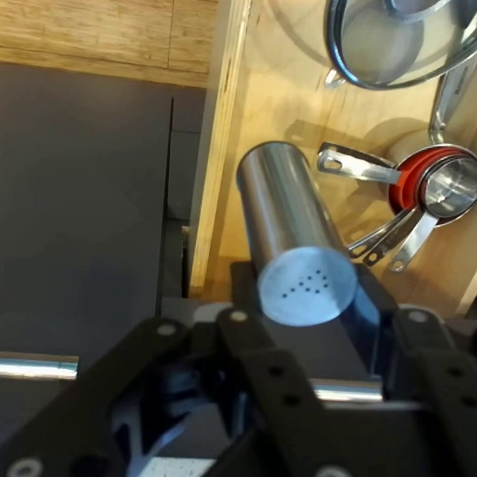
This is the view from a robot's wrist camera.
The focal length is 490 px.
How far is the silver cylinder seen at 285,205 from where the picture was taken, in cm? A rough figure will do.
17 cm.
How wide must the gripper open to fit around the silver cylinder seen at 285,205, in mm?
29 mm.
